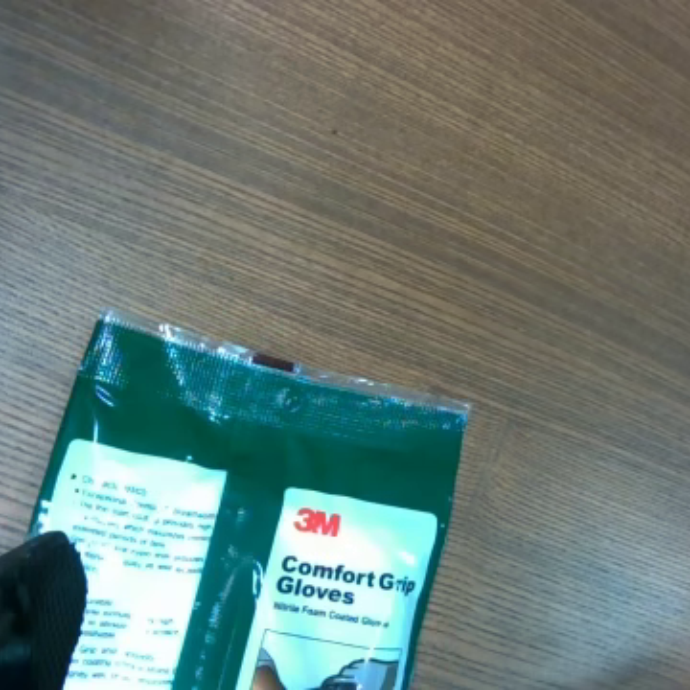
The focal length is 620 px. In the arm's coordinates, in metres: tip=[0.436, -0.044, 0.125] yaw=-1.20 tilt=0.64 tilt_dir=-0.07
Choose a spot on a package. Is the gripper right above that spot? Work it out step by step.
Package: at (246, 491)
Where the gripper would land: (293, 483)
Error right in the picture ≈ -0.016 m
Error up in the picture ≈ -0.002 m
Picture right, in the arm's axes = (cos(yaw), sin(yaw)) = (cos(-1.20), sin(-1.20)) = (0.362, -0.932)
Picture up, in the arm's axes = (-sin(yaw), cos(yaw)) = (0.932, 0.362)
Move = error right · picture right + error up · picture up = -0.016 · (0.362, -0.932) + (-0.002) · (0.932, 0.362) = (-0.008, 0.014) m
Goal = tip + move = (0.436, -0.044) + (-0.008, 0.014) = (0.428, -0.030) m
Distance to move = √((-0.008)² + 0.014²) = 0.016 m
Lined up (within 0.02 m)? 0.016 < 0.02, so yes
